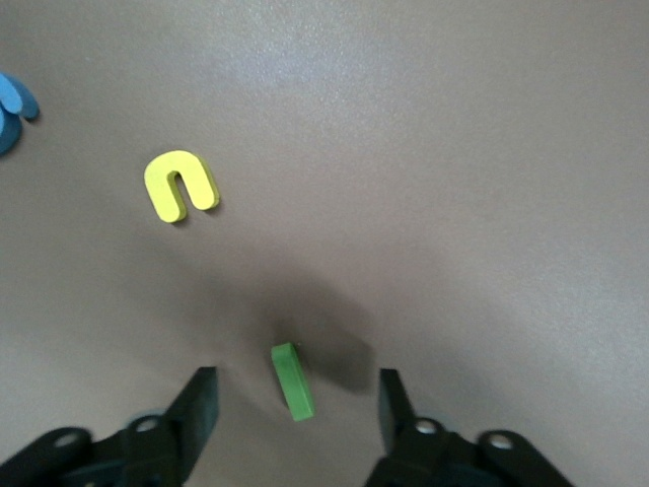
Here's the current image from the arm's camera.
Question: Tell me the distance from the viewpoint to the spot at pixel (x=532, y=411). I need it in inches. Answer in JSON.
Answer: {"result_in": 6.4}

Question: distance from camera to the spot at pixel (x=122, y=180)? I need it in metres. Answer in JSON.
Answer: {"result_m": 0.154}

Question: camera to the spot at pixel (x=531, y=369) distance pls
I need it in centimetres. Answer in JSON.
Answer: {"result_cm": 16.1}

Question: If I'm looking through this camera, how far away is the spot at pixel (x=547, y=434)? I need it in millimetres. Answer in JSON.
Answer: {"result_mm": 164}

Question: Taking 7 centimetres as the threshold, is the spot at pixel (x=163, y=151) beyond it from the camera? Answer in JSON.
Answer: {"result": true}

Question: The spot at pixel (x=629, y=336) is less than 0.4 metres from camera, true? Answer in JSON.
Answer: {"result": true}

